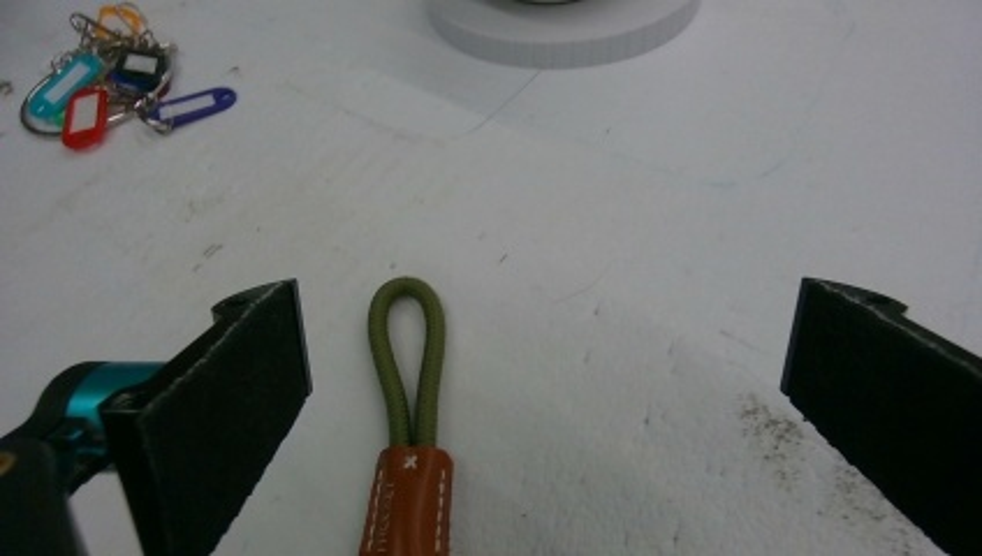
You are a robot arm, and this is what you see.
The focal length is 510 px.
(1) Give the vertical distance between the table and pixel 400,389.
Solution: approximately 0.0 cm
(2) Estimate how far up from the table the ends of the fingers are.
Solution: approximately 6.2 cm
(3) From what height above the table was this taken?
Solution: approximately 15.8 cm
